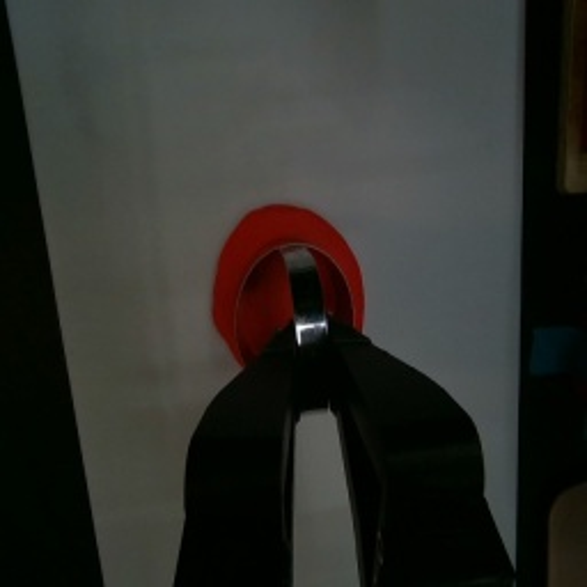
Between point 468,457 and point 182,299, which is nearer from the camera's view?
point 468,457

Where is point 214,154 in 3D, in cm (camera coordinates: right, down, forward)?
(-4.5, -5.7, 20.0)

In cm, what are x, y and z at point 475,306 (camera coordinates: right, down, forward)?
(11.8, 0.7, 23.5)

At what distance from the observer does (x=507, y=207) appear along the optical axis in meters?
0.229

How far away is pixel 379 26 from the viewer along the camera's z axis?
0.672 feet

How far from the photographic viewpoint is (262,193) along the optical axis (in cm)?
20.5

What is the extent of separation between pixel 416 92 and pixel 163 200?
0.505 feet

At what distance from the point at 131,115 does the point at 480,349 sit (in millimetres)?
239

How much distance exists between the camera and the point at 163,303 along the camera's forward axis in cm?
20.9

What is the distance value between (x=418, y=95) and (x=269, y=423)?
0.190 metres

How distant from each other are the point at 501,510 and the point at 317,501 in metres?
0.135

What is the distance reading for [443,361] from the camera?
23.7 centimetres

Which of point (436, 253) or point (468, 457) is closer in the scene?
point (468, 457)

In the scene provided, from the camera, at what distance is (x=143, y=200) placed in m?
0.200

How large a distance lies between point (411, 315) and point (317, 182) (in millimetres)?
87

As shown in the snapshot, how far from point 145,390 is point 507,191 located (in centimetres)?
24.3

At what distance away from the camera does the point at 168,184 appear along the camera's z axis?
20.0 centimetres

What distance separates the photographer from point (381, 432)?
0.245 feet

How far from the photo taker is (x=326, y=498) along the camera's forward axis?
9.54 inches

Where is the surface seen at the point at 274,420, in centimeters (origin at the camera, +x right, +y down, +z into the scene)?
(-0.5, 2.1, 7.9)

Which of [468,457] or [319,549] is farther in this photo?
[319,549]
